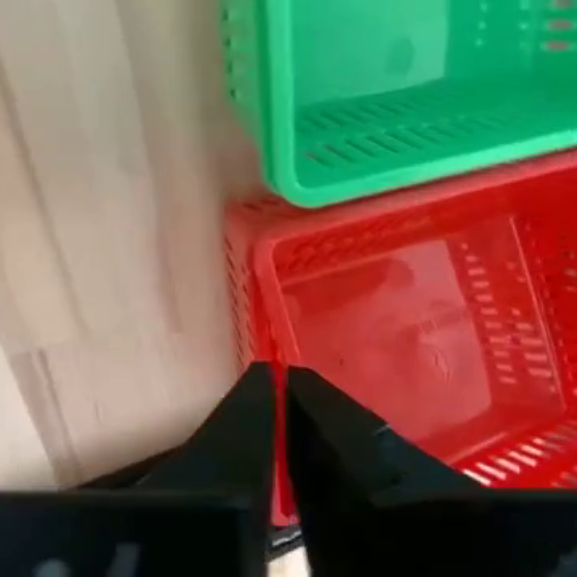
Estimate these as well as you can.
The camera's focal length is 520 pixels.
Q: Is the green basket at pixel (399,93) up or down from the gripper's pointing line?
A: Move the gripper up.
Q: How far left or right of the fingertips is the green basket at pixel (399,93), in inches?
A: It comes to 2.0 inches to the right.
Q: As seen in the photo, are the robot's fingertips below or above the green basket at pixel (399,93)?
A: The robot's fingertips appear below the green basket at pixel (399,93) in the photo.
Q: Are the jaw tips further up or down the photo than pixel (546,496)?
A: The jaw tips are further up in the photo.
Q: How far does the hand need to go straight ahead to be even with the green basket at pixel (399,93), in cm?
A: 10.6 centimetres ahead.
